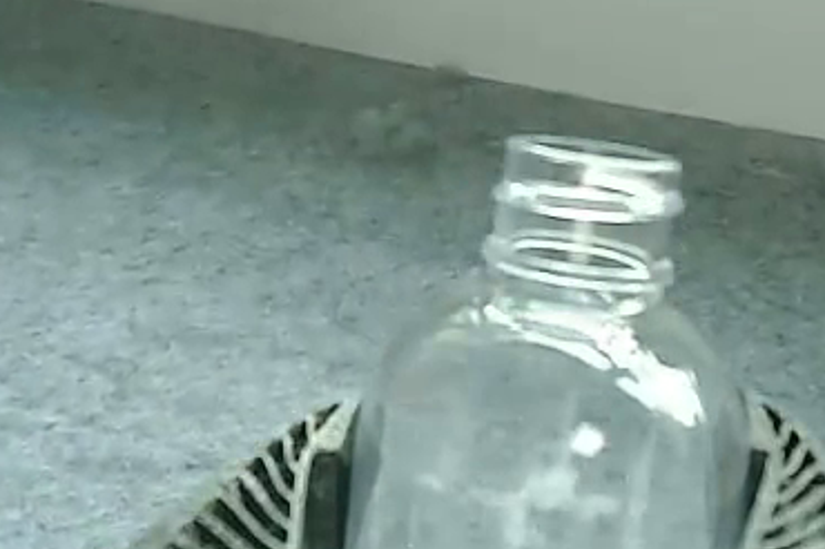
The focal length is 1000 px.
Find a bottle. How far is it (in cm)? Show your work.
Location: (549, 469)
Opposite edges: (355, 439), (745, 483)
Apparent size = √((745 − 355)² + (483 − 439)²) = 392 px
Real size ≈ 4.4 cm
Distance from the camera = focal length × real size / apparent size = 1000 × 4.4 / 392 = 11.2 cm
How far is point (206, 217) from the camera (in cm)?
40.9
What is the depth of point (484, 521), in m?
0.107
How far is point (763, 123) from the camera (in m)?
0.475
